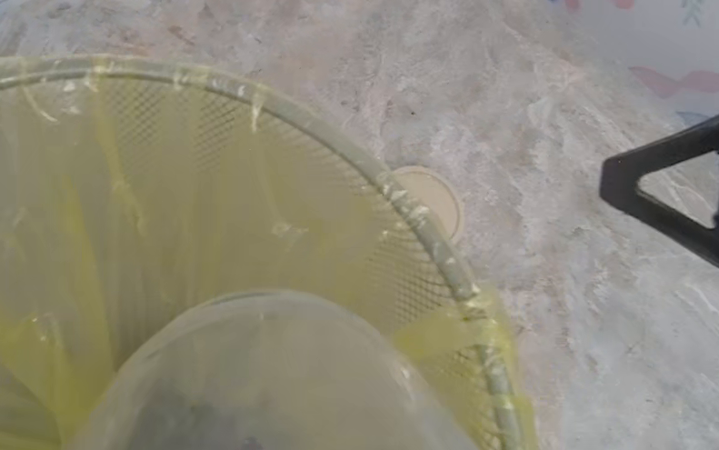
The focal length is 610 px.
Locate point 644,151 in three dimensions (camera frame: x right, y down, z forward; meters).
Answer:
(0.109, -0.028, 0.251)

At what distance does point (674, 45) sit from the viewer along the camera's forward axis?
69.3 centimetres

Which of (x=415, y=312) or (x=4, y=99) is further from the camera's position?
(x=415, y=312)

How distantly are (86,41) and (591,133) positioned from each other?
495mm

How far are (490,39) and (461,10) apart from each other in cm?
4.3

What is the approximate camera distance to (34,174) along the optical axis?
0.732 feet

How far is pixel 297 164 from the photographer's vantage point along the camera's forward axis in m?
0.25

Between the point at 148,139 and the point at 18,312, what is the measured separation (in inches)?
3.41

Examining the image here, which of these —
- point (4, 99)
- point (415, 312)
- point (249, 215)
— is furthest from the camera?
point (249, 215)

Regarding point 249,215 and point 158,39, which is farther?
point 158,39

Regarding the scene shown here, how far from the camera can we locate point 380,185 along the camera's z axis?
0.775ft

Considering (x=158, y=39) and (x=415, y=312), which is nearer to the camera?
(x=415, y=312)

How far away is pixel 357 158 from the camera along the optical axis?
0.779 feet

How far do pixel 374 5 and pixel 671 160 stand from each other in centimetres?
43.4

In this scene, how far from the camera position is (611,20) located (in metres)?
0.73

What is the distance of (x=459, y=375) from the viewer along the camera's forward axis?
0.743 feet

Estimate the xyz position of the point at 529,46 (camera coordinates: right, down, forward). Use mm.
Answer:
(175, -178, 655)

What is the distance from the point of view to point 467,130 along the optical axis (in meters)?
0.59

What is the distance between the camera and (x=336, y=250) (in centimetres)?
26.1

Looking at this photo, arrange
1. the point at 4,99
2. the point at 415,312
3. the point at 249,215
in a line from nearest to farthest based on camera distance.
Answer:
the point at 4,99, the point at 415,312, the point at 249,215

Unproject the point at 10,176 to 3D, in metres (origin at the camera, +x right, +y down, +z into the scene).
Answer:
(-0.133, -0.017, 0.217)

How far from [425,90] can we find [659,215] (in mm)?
371

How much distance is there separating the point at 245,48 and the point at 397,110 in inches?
6.12
